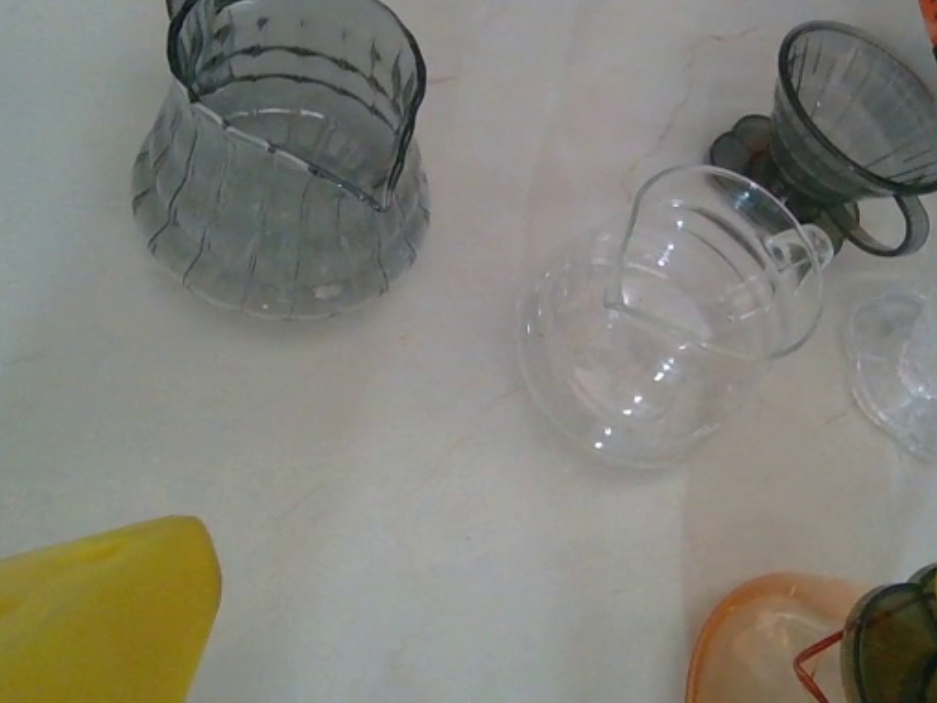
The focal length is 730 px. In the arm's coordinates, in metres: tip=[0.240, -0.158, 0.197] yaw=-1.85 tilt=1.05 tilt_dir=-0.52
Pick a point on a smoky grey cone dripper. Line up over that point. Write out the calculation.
Smoky grey cone dripper: at (862, 120)
Going straight down, the gripper lands at: (369, 662)
Offset right in the picture ≈ 0.220 m
Offset up in the picture ≈ 0.265 m
Picture right, in the arm's axes = (cos(yaw), sin(yaw)) = (cos(-1.85), sin(-1.85)) = (-0.276, -0.961)
Picture up, in the arm's axes = (-sin(yaw), cos(yaw)) = (0.961, -0.276)
Move = offset right × picture right + offset up × picture up = 0.220 × (-0.276, -0.961) + 0.265 × (0.961, -0.276) = (0.194, -0.285) m
Target = tip + move = (0.240, -0.158) + (0.194, -0.285) = (0.434, -0.443) m
Distance to move = √(0.194² + (-0.285)²) = 0.345 m
Already lined up (within 0.02 m)? 0.345 ≥ 0.02, so no
